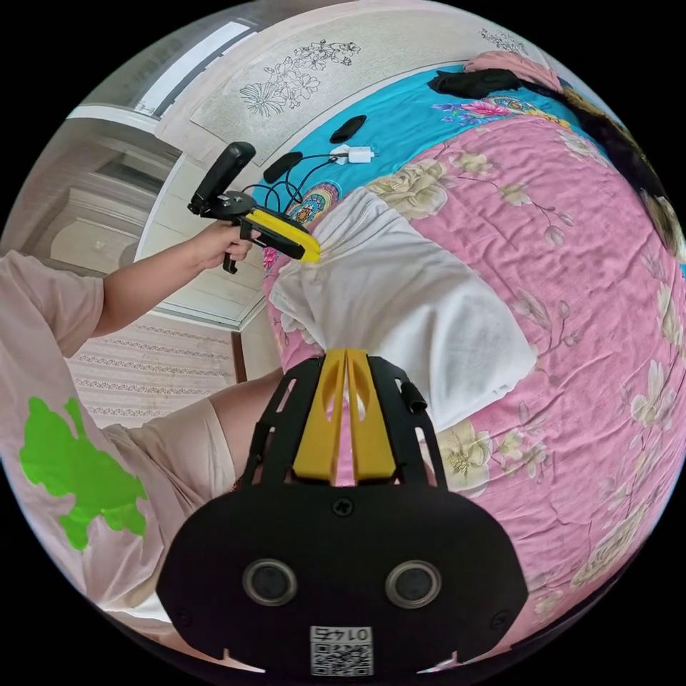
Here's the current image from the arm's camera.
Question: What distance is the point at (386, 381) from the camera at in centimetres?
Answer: 9cm

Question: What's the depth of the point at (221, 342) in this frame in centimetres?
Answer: 151cm

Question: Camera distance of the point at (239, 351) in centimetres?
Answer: 160cm

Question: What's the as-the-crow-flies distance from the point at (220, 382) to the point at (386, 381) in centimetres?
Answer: 165cm

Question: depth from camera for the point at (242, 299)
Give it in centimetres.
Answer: 138cm

